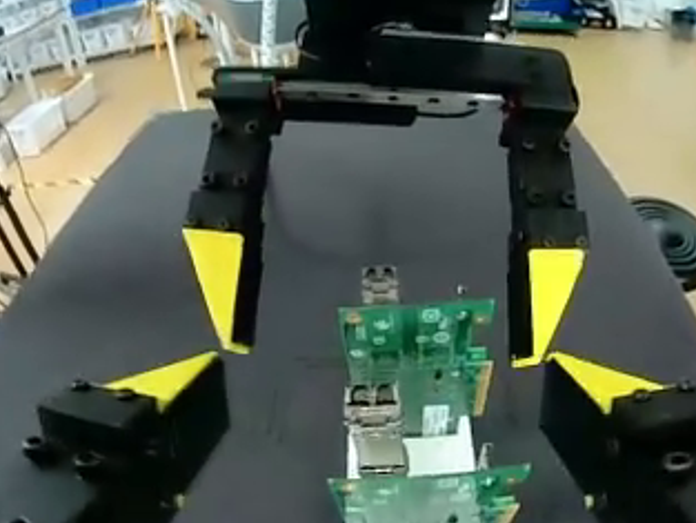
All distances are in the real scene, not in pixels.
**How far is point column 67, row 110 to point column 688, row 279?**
roughly 140.0 inches

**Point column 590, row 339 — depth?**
roughly 13.1 inches

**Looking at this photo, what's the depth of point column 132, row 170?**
roughly 23.8 inches

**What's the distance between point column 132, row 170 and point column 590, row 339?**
roughly 23.3 inches

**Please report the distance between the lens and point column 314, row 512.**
roughly 10.4 inches

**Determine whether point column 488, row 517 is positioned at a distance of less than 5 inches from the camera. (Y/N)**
N

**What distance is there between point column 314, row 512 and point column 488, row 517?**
roughly 5.2 inches

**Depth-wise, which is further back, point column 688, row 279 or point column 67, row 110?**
point column 67, row 110

